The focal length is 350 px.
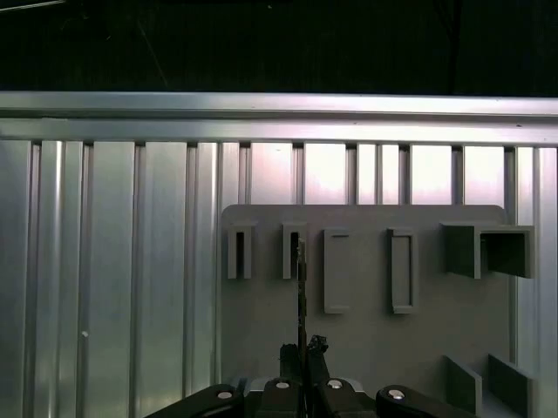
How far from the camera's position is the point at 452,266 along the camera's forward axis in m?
0.238

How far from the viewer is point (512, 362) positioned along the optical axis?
250mm

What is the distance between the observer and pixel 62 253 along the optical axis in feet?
0.833

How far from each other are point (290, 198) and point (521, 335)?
198 mm

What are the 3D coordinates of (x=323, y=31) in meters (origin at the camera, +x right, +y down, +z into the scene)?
(0.143, -0.566, 1.067)

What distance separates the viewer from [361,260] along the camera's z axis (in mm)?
248

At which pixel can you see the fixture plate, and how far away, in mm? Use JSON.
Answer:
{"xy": [366, 340], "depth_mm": 247}

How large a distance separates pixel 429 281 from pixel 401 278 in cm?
2.6

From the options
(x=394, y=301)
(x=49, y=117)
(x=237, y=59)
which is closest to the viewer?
(x=394, y=301)

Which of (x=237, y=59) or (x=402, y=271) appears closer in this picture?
(x=402, y=271)

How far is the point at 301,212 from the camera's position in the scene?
0.248m

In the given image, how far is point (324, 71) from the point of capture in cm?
106.3

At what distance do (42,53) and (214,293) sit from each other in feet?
3.904

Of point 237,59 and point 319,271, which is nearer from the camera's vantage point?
point 319,271

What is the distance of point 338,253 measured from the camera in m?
0.239

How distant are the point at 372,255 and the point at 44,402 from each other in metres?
0.265

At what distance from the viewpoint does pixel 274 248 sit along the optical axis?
24.8 cm

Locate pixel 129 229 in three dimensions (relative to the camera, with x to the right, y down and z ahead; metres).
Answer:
(-0.110, 0.012, 0.255)
